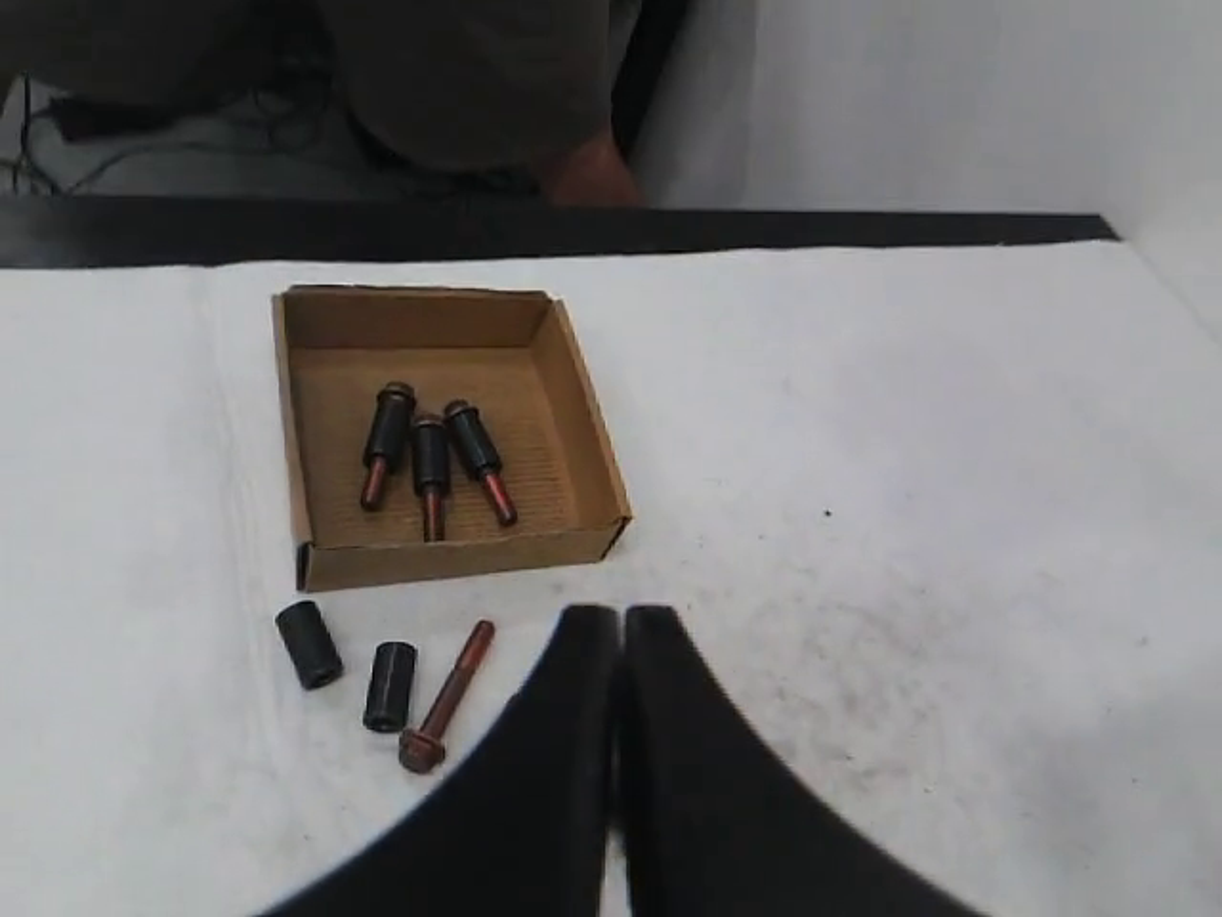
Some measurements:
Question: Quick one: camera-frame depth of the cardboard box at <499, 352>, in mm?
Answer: Approximately 557 mm.

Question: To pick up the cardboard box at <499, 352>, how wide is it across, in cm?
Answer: Best guess: 15.6 cm.

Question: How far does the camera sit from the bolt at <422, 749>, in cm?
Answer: Roughly 38.2 cm.

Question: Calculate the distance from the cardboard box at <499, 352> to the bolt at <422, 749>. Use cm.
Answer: It comes to 24.6 cm.

